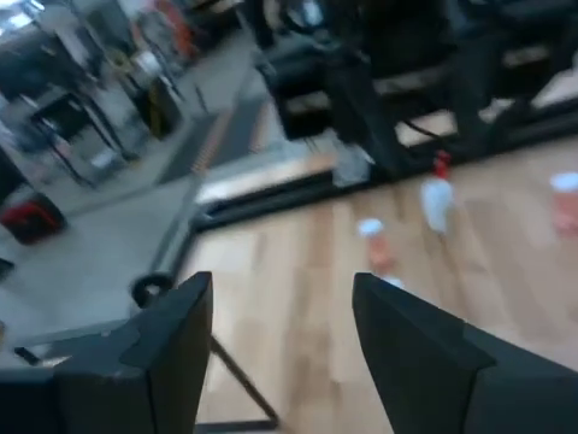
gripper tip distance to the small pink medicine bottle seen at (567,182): 41.7cm
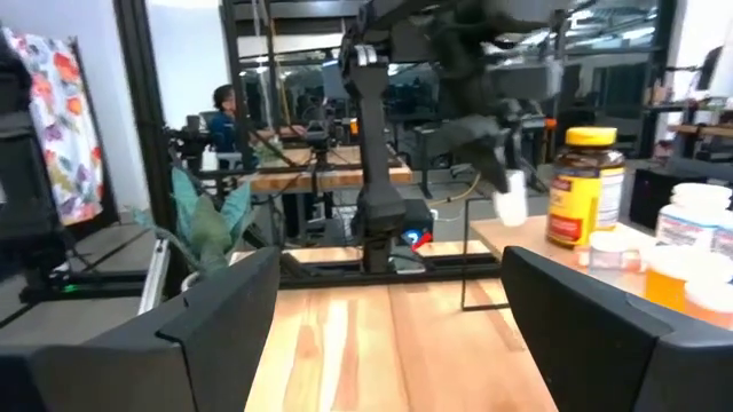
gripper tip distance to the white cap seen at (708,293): 22.2cm
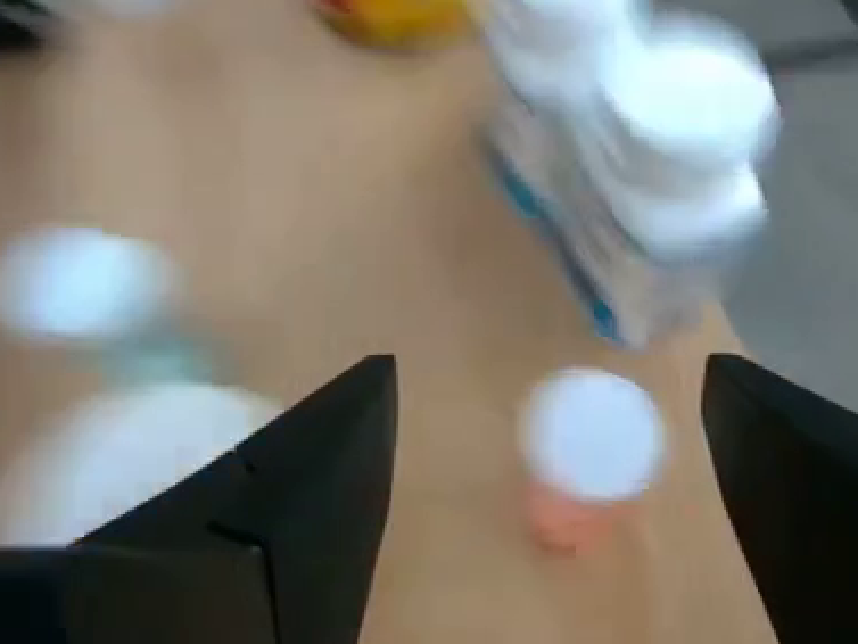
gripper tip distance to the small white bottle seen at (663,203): 8.2cm
